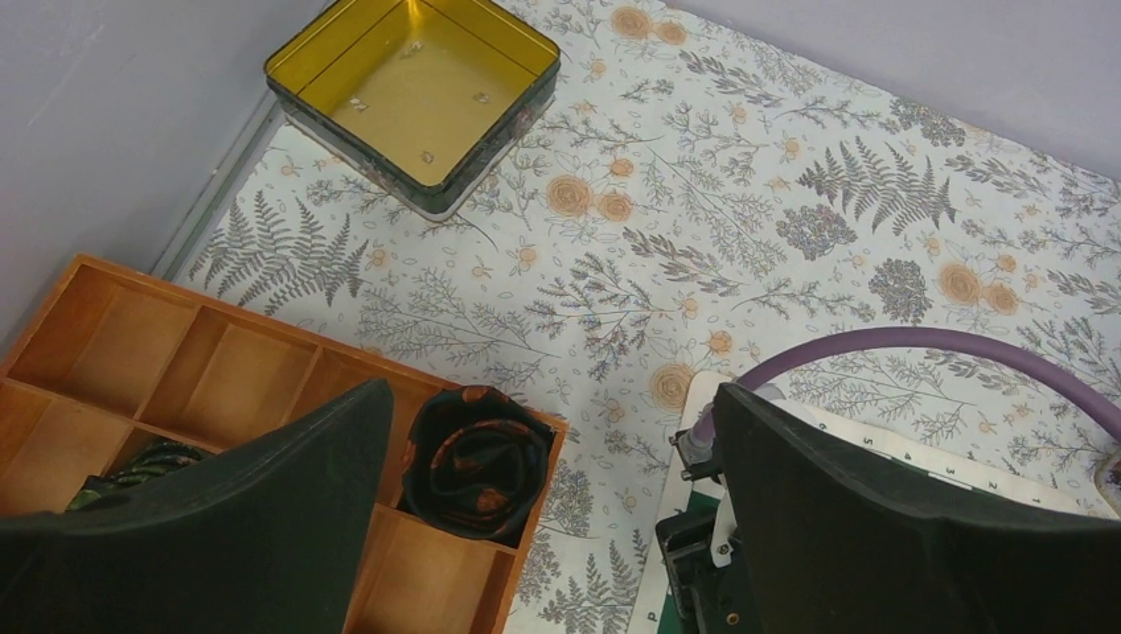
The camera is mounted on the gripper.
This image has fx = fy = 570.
the rolled dark cloth @ (476, 455) depth from viewpoint (inches) = 14.1
width of the rolled dark cloth @ (476, 455) in scene (inches) = 3.3
